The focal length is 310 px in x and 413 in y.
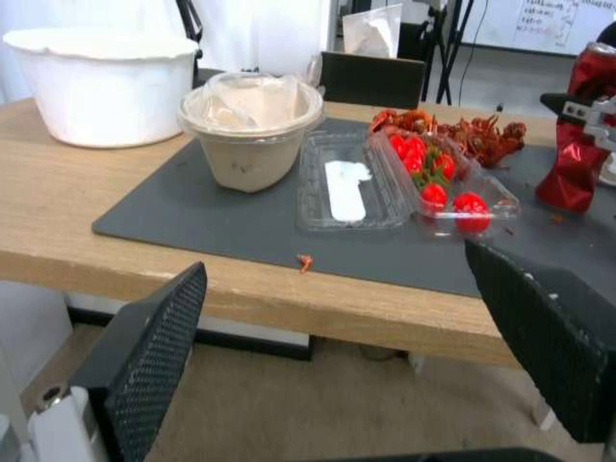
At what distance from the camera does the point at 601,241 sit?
0.310 metres

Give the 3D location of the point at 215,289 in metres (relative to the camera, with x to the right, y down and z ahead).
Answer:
(-0.066, 0.031, 0.228)

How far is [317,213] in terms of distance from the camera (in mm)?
305

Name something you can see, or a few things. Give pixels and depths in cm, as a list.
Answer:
- beige bowl [251, 131]: 27.1 cm
- crumpled red can [577, 161]: 33.5 cm
- dark mat [192, 219]: 29.3 cm

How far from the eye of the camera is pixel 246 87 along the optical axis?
0.394 meters

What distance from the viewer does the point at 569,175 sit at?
0.343 meters

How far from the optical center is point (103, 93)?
1.211 feet

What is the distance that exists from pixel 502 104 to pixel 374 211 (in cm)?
283.5

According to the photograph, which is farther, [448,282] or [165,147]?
[165,147]

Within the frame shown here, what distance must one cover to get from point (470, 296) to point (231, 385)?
3.272 ft

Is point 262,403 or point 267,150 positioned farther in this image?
point 262,403

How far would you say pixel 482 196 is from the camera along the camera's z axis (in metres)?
0.327

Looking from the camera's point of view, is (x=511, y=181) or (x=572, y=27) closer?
(x=511, y=181)

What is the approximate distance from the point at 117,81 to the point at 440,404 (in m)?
1.162

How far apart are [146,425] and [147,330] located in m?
0.017

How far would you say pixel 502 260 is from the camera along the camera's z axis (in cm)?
9.6

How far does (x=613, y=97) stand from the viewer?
0.296 metres

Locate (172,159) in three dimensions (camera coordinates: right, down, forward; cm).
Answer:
(-17.1, -7.1, 39.6)
